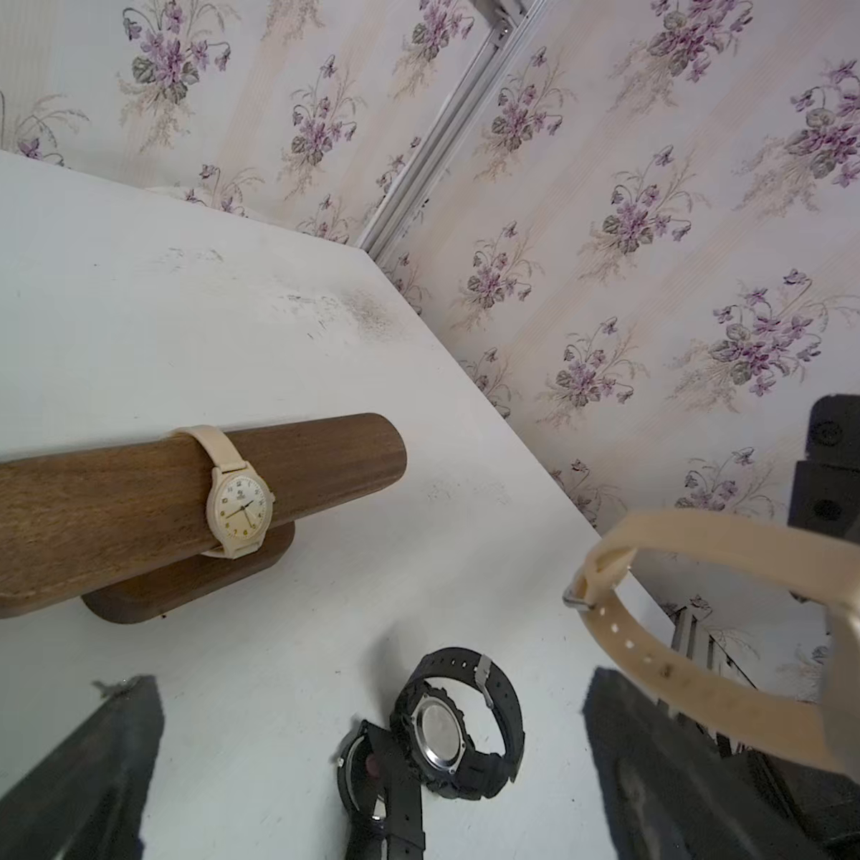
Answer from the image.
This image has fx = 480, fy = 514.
The stand at pixel (72, 513) is the destination. Which way should the mounted watch at pixel (240, 506) be pushed: left or right? -> left
Would the fingertips stop short of the mounted watch at pixel (240, 506) with the gripper advancing 9 centimetres? (Y/N) -> Y.
